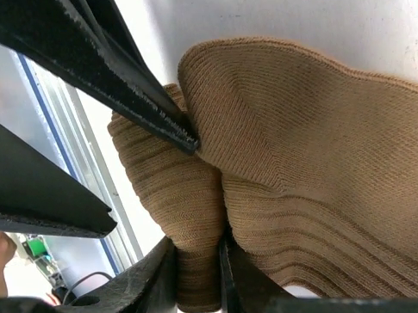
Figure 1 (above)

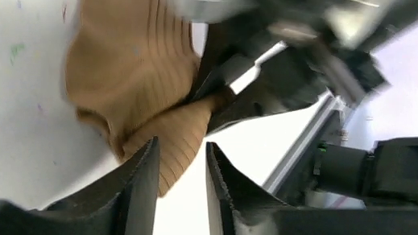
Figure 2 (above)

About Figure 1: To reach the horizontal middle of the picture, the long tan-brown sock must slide left.
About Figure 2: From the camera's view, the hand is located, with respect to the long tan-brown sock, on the right.
